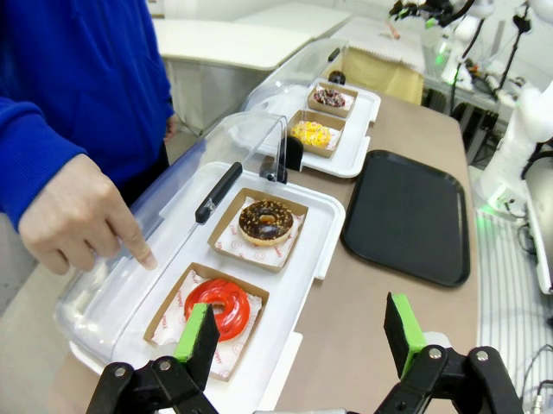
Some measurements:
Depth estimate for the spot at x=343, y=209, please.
approximately 57.5cm
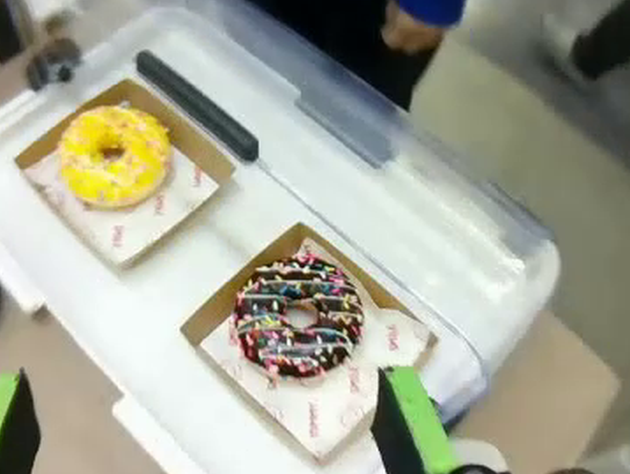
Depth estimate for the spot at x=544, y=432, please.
approximately 47.0cm
